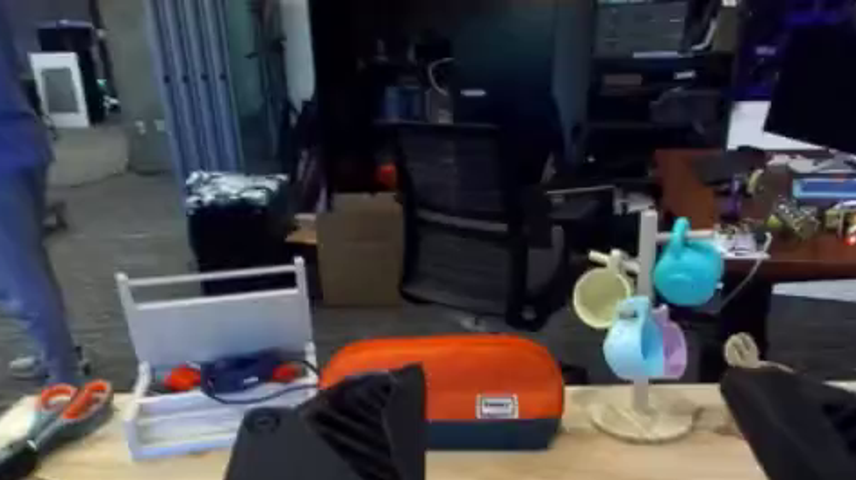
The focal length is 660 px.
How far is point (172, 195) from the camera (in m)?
5.707
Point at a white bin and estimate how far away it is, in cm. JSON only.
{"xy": [215, 343], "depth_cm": 70.9}
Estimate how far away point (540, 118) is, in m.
3.630
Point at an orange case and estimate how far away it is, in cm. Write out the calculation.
Location: (441, 390)
Edge pixels: (442, 334), (442, 448)
Apparent size = 448 - 334 = 114 px
Physical size: about 10.8 cm
Depth = focal length * physical size / apparent size = 660 * 10.8 / 114 = 62.5 cm
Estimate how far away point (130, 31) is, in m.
4.699
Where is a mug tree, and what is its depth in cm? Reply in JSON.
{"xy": [642, 401], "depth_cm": 65.2}
